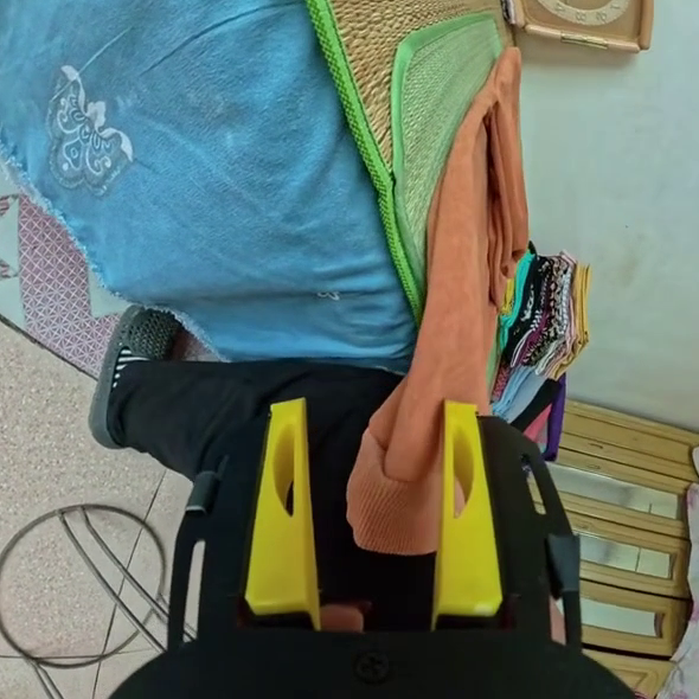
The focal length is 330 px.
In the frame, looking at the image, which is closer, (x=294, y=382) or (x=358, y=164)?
(x=358, y=164)

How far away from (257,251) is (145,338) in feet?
1.727

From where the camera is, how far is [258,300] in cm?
32.9

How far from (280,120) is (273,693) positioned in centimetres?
22.3

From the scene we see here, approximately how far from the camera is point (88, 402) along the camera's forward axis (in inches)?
24.13

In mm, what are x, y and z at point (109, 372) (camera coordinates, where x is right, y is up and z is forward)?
(-503, -26, 597)

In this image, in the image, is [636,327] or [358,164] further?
[636,327]

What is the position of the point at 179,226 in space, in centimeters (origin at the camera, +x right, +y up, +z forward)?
(-13.2, 9.9, 23.7)

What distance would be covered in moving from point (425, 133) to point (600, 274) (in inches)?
62.77

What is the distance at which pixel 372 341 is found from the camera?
1.140ft

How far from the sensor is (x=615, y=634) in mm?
1133

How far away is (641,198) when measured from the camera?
0.946 metres

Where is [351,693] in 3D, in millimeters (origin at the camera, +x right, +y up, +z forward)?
(-1, -53, 33)

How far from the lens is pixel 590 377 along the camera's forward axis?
1988 millimetres

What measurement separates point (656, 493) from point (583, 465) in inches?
25.95

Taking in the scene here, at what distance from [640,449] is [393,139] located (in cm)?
277.0

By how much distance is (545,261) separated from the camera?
128.1 cm

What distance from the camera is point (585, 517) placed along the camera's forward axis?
1.725 m

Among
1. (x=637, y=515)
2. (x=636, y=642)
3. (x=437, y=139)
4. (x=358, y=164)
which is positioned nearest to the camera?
(x=358, y=164)

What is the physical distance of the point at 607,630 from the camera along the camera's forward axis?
1.176 meters

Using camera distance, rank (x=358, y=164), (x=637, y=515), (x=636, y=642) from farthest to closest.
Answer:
(x=637, y=515), (x=636, y=642), (x=358, y=164)

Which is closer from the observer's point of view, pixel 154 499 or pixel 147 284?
pixel 147 284

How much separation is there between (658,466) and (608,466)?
433 millimetres
